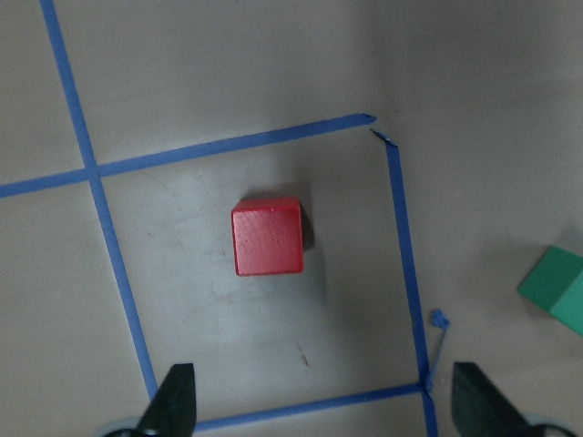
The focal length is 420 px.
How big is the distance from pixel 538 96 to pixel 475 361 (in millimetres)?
230

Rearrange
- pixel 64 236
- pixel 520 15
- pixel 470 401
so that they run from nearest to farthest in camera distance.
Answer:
pixel 470 401
pixel 520 15
pixel 64 236

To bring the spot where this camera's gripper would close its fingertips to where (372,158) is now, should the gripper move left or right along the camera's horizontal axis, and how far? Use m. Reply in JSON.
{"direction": "right", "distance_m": 0.050}

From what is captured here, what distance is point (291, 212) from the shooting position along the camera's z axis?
29.3 cm

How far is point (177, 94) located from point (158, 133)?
1.34 inches

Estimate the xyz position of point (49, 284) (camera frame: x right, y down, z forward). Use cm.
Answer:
(-20.6, 5.4, 35.6)

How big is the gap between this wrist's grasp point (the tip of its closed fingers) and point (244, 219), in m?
0.15

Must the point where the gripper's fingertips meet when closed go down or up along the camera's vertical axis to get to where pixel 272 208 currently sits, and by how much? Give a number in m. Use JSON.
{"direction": "up", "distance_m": 0.066}

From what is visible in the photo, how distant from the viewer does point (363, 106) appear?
331mm

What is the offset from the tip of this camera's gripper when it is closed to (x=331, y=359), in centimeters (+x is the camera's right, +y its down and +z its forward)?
(2.0, 6.5, 21.2)

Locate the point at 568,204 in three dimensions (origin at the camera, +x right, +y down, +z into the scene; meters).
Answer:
(0.227, -0.013, 0.347)

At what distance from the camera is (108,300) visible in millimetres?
360

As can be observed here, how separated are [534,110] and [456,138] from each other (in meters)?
0.06

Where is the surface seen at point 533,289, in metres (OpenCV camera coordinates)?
(0.193, 0.056, 0.341)

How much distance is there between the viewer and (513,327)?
368 mm

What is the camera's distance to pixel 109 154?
336 millimetres

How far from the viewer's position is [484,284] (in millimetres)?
360

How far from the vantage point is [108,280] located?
35.6cm

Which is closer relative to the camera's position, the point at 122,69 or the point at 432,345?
the point at 122,69

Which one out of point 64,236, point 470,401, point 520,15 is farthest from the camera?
point 64,236

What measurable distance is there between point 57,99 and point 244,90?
0.476ft

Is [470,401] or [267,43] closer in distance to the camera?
[470,401]

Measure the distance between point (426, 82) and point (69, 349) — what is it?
14.67 inches

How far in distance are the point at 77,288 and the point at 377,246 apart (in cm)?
25.5

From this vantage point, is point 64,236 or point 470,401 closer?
point 470,401

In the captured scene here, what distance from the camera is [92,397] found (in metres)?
0.38

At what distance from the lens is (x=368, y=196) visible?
0.34 metres
